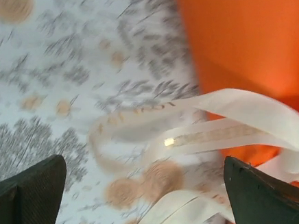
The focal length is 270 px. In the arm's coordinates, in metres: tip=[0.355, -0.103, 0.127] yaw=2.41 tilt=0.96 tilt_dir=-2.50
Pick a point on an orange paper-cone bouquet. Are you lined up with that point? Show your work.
Orange paper-cone bouquet: pixel (267, 23)
Going straight down, the gripper lands at: (113, 154)
Error right in the picture ≈ 0.106 m
Error up in the picture ≈ 0.102 m
Picture right, in the arm's axes = (cos(yaw), sin(yaw)) = (cos(2.41), sin(2.41)) = (-0.744, 0.668)
Picture up, in the arm's axes = (-sin(yaw), cos(yaw)) = (-0.668, -0.744)
Move = error right * picture right + error up * picture up = 0.106 * (-0.744, 0.668) + 0.102 * (-0.668, -0.744) = (-0.147, -0.005) m
Target = tip + move = (0.355, -0.103) + (-0.147, -0.005) = (0.208, -0.108) m
Length of the move = sqrt((-0.147)^2 + (-0.005)^2) = 0.147 m
Lined up (within 0.02 m)? 0.147 >= 0.02, so no
